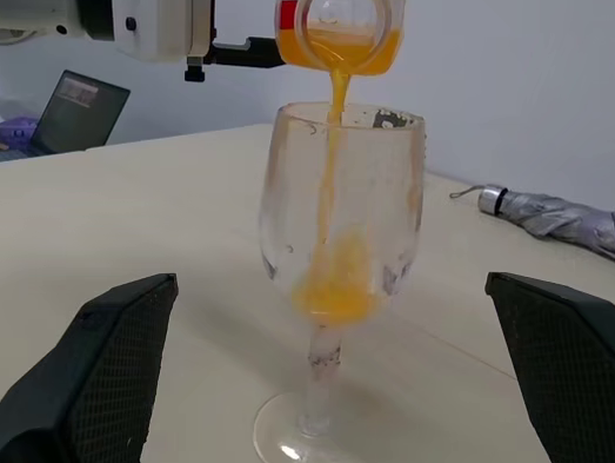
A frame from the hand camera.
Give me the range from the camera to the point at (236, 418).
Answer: 0.265 m
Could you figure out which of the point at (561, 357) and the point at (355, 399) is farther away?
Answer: the point at (355, 399)
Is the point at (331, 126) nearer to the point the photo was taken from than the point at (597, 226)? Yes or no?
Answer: yes
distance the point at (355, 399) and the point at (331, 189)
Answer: 0.159 m
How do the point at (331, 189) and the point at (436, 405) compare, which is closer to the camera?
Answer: the point at (331, 189)
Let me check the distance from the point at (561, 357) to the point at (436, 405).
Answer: 0.234 m
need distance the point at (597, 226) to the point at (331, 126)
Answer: 0.460 m
